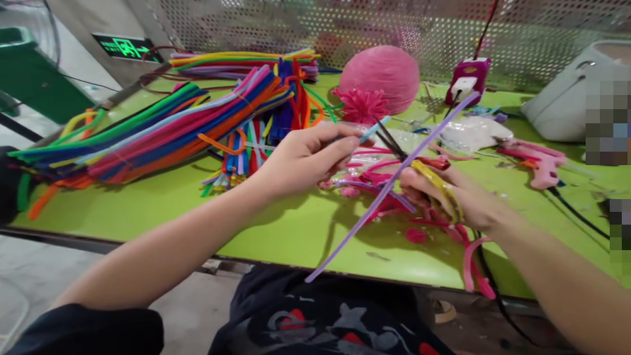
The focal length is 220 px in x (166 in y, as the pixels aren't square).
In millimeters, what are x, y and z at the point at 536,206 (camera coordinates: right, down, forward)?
(330, 55, 306)

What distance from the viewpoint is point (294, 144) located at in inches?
8.44

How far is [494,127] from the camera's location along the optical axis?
1.330 feet

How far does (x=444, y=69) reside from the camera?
611mm

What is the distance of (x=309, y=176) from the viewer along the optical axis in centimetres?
20.9

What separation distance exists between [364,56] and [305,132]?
330 mm

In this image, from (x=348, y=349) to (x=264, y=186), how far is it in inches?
8.40

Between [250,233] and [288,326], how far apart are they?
153mm

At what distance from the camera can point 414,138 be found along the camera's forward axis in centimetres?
41.3

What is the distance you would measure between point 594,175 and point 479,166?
0.20 metres

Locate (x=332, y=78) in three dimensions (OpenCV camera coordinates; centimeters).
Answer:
(4.3, -30.2, 58.2)

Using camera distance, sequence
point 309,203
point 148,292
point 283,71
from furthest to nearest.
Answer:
point 283,71 → point 309,203 → point 148,292

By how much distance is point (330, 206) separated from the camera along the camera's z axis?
11.76 inches

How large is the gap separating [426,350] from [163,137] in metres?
0.50

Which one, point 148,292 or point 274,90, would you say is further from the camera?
point 274,90

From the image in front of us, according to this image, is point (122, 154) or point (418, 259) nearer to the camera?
point (418, 259)

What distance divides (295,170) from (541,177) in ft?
1.27

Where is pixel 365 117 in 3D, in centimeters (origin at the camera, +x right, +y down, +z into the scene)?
(9.3, -14.4, 43.3)

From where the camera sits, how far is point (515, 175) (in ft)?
1.15

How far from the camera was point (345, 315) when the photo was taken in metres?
0.26

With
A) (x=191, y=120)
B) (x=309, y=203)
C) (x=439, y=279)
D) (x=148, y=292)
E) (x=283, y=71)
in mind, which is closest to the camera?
(x=148, y=292)

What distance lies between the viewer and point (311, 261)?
23.7cm

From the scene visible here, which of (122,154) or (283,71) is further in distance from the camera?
(283,71)
